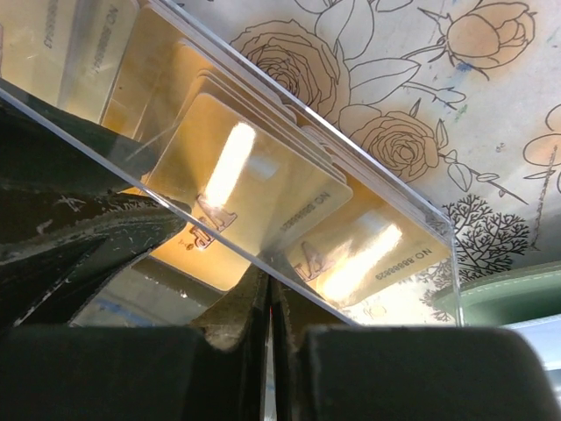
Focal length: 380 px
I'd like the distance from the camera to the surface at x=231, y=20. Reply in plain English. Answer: The depth of the surface at x=231, y=20 is 11.0cm.
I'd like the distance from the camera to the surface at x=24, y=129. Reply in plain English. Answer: The depth of the surface at x=24, y=129 is 8.6cm.
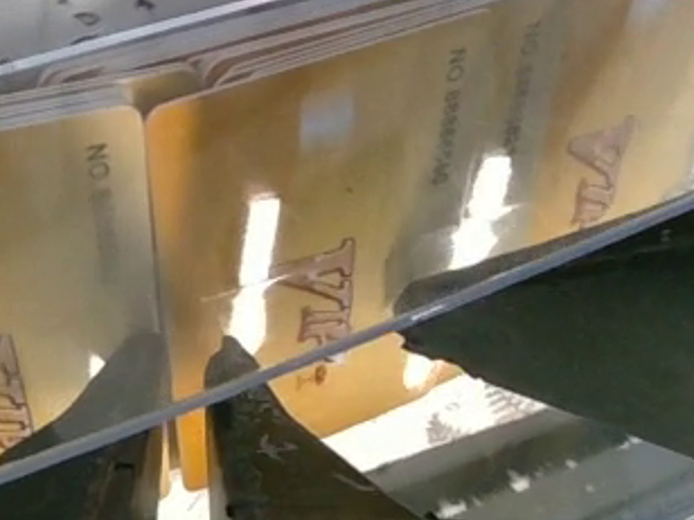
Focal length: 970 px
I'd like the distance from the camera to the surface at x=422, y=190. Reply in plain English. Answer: The depth of the surface at x=422, y=190 is 14.8cm.
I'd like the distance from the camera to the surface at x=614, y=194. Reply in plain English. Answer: The depth of the surface at x=614, y=194 is 17.3cm.
